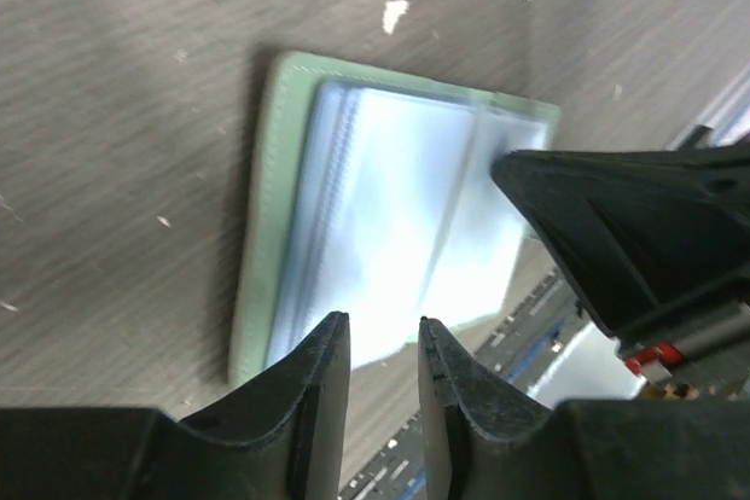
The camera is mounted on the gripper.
depth from camera for the green cover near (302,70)
I need it in centimeters.
12.3 cm.

Quick one: is the green cover leftward of the tool tip?
Yep.

